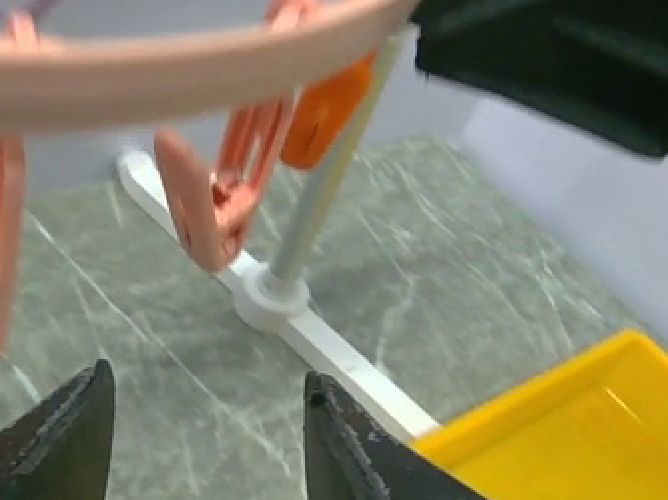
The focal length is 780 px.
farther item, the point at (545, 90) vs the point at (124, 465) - the point at (124, 465)
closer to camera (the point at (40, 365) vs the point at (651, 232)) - the point at (40, 365)
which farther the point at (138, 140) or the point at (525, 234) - the point at (525, 234)
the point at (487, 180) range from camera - 38.7 inches
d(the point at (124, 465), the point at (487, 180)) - 25.0 inches
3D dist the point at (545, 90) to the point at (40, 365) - 15.6 inches
